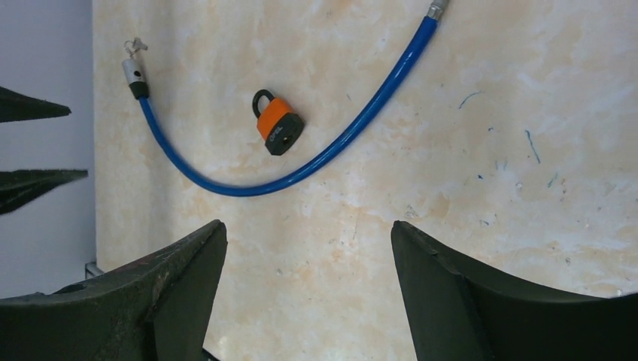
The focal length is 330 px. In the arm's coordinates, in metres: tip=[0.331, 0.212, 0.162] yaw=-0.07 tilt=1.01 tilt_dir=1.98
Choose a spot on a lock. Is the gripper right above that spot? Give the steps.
Lock: pixel (280, 123)
Going straight down, the gripper lands at: (417, 205)
Gap right in the image ≈ -0.128 m
Gap up in the image ≈ 0.075 m
Image right, in the arm's axes = (cos(yaw), sin(yaw)) = (cos(-0.07), sin(-0.07)) = (0.998, -0.070)
Image up, in the arm's axes = (-sin(yaw), cos(yaw)) = (0.070, 0.998)
Move = gap right × image right + gap up × image up = -0.128 × (0.998, -0.070) + 0.075 × (0.070, 0.998) = (-0.122, 0.084) m
Target = tip + move = (0.331, 0.212) + (-0.122, 0.084) = (0.209, 0.296) m
Distance to move = √((-0.122)² + 0.084²) = 0.148 m
Lined up (within 0.02 m)? 0.148 ≥ 0.02, so no
